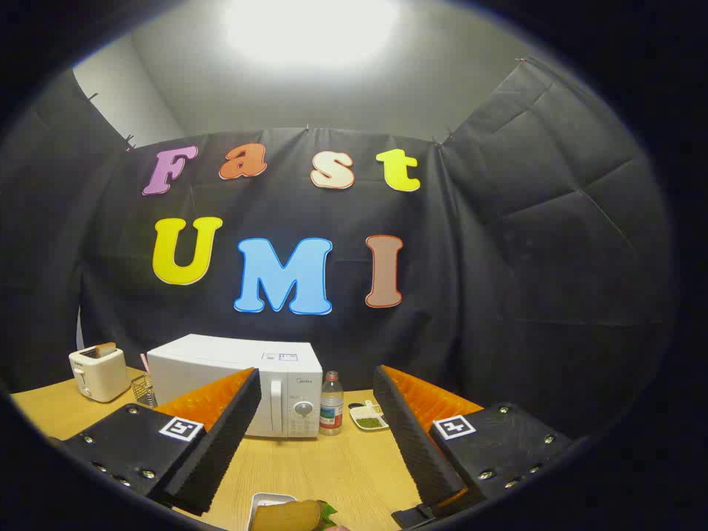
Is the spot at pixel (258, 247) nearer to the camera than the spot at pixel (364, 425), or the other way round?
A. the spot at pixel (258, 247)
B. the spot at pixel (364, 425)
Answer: B.
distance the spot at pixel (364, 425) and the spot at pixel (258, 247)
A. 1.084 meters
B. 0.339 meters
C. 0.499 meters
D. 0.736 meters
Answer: D.
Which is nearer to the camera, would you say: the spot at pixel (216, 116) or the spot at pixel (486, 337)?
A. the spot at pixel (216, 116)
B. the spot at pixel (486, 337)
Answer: B.
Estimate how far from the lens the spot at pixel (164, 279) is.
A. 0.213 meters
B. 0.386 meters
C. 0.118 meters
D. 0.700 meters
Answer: D.
